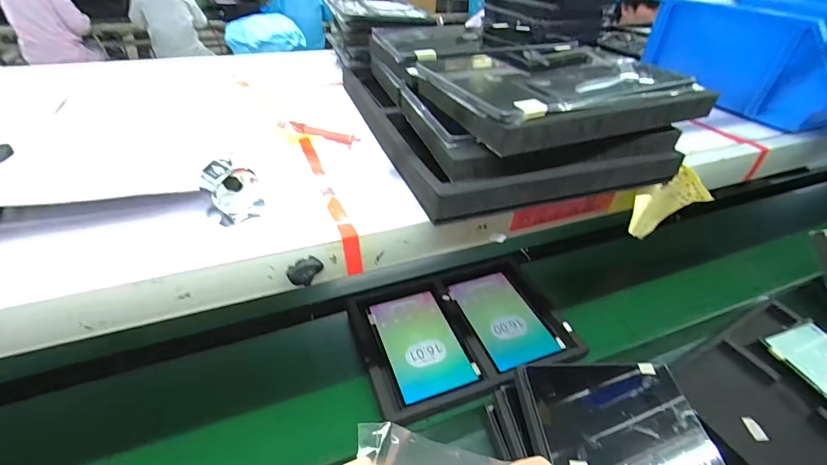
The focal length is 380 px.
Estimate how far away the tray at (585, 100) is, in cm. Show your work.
Endpoints: (416, 64), (717, 96)
Real size ≈ 34.6 cm
Size in pixels = √((717 - 416)² + (96 - 64)²) = 303 px
Depth = focal length · real size / size in pixels = 380 · 34.6 / 303 = 43.4 cm
